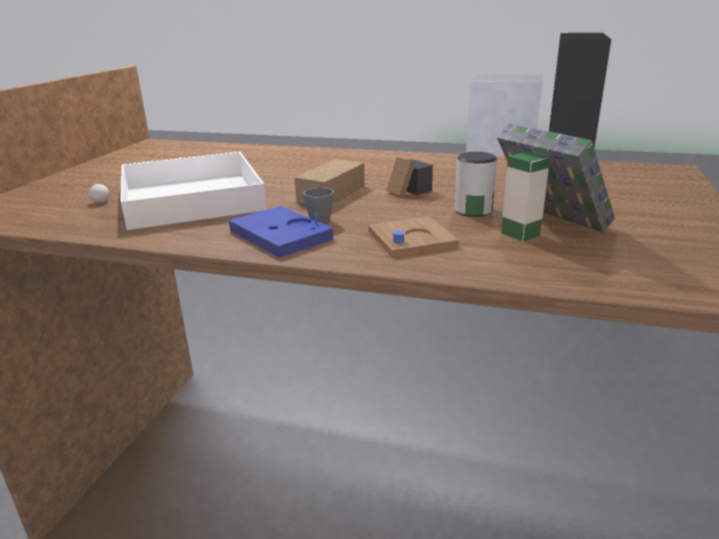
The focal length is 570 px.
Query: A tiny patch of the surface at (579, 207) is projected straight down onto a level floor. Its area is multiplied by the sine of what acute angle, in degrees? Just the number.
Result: 35
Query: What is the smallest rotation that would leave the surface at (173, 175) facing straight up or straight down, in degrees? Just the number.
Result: 90
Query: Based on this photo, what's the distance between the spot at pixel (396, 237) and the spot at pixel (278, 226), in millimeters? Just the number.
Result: 219
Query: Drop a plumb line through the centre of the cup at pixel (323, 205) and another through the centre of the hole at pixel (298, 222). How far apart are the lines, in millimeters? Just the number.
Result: 68
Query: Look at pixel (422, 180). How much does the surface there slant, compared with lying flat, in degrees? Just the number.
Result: 90
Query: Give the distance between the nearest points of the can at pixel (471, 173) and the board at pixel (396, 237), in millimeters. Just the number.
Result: 75
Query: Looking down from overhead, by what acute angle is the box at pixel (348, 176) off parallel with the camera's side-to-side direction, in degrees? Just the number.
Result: 60
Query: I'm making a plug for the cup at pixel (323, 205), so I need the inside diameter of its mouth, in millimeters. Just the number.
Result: 52
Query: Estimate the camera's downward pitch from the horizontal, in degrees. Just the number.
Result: 26
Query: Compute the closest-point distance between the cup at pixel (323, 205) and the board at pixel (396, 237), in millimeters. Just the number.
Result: 86
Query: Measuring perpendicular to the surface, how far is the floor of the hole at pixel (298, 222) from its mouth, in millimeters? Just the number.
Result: 6
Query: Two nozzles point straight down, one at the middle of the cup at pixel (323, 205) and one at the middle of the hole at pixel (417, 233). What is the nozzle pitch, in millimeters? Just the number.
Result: 205
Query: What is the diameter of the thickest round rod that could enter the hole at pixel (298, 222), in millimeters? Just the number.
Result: 44
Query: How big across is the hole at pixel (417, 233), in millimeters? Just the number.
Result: 43
